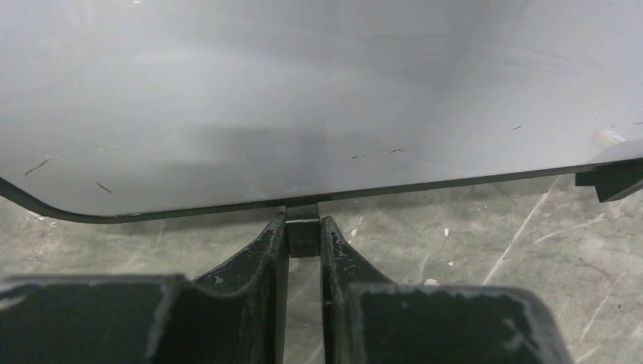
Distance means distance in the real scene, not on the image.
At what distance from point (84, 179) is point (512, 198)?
0.194m

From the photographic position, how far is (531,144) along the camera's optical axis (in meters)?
0.134

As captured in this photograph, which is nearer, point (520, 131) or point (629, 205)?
point (520, 131)

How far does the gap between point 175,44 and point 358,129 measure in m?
0.063

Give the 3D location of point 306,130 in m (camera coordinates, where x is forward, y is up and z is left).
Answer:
(0.114, 0.018, 0.005)

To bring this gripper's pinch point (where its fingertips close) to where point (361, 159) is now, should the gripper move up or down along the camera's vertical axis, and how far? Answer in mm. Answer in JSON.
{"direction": "up", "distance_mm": 27}

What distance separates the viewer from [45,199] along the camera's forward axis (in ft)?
0.376

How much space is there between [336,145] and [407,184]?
0.041m

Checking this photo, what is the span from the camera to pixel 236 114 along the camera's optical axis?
0.102 metres

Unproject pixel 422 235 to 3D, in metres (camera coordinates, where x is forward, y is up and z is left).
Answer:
(0.167, -0.026, -0.052)

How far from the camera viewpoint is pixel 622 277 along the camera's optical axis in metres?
0.192

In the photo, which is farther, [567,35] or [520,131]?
[520,131]

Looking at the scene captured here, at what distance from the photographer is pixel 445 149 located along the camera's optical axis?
0.422 feet

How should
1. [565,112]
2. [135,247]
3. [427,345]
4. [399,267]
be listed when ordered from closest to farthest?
[427,345], [565,112], [135,247], [399,267]

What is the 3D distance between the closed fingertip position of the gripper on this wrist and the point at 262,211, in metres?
0.021

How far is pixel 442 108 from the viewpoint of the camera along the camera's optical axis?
11.2 cm

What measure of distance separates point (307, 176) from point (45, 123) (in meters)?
0.084

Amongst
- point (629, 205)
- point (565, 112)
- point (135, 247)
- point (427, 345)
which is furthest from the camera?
point (629, 205)

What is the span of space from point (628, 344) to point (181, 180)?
271 mm

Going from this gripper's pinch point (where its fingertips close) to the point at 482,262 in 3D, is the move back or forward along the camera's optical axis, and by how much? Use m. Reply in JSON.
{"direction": "forward", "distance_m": 0.026}

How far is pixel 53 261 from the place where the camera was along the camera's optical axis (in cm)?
13.9

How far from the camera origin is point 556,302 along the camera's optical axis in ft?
0.610

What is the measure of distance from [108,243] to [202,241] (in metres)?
0.040

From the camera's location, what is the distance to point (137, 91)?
0.087 m

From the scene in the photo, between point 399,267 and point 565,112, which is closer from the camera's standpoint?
point 565,112

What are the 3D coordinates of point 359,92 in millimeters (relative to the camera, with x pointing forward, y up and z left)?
(103, 29, -12)

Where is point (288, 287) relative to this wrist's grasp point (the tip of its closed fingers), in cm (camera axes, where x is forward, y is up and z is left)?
(0.9, -3.3, 1.0)
